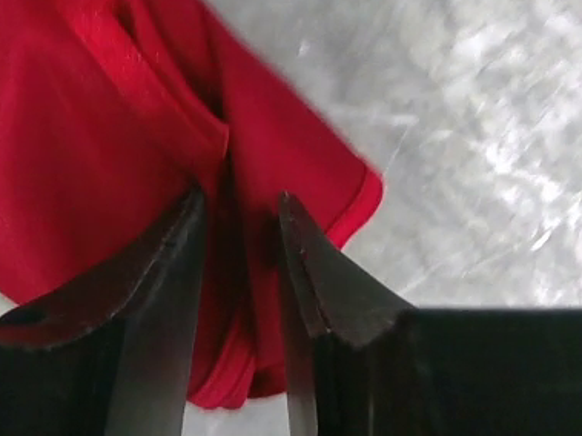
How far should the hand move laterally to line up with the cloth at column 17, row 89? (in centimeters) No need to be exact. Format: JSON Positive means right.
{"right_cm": -5}
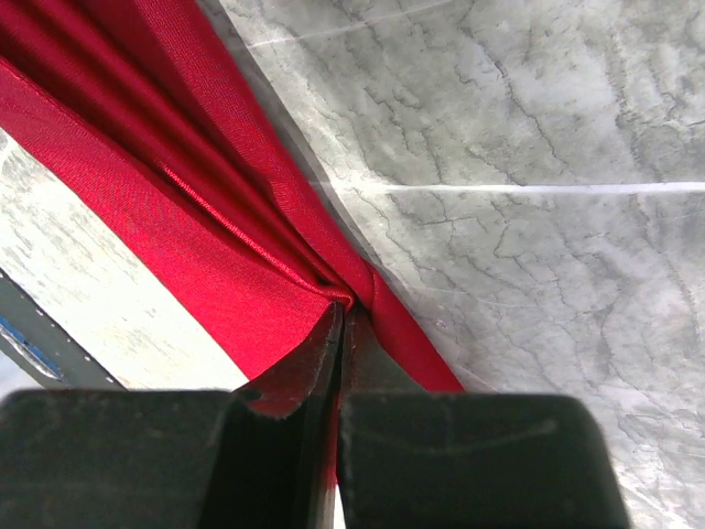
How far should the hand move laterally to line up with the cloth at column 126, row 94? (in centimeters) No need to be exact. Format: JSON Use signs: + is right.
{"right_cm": -6}
